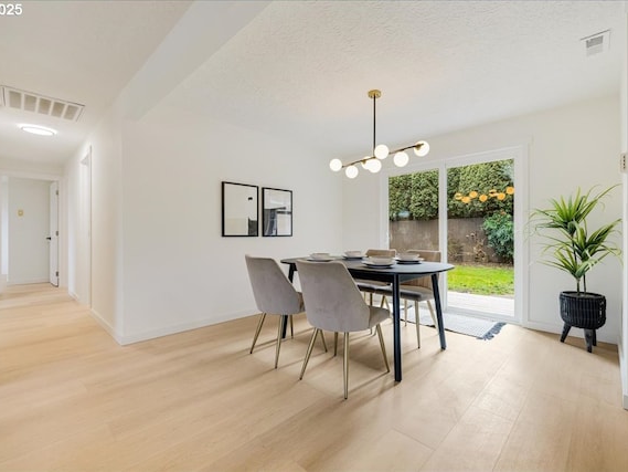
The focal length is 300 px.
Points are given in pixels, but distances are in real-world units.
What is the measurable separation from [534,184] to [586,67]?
1167 millimetres

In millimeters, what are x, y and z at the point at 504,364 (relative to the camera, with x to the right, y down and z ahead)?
(1497, 1001, 2285)

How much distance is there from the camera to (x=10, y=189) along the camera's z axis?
19.7ft

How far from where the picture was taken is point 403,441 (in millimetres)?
1444

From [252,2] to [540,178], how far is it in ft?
10.5

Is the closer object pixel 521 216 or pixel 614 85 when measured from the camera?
pixel 614 85

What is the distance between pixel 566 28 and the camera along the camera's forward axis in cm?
179

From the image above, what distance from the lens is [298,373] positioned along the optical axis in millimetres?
2189

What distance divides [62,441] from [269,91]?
2740 mm

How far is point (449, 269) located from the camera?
2300 mm

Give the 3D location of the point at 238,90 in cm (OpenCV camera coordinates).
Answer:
(-67, -131, 271)

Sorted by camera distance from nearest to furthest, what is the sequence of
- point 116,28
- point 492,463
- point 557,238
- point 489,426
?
point 492,463
point 489,426
point 116,28
point 557,238

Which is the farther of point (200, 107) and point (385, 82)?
point (200, 107)

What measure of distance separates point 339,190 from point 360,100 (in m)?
2.17

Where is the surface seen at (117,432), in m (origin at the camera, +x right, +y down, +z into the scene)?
(-1.01, 1.01, 1.58)

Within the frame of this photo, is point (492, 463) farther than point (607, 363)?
No

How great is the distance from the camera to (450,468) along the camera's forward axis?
4.19 ft

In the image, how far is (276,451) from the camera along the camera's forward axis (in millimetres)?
1413

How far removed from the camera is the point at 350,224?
16.0 feet

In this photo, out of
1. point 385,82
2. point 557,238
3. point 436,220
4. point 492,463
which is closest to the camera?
point 492,463

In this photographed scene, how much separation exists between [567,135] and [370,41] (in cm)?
238

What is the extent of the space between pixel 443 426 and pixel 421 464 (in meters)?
0.33

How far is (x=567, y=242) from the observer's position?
275 centimetres
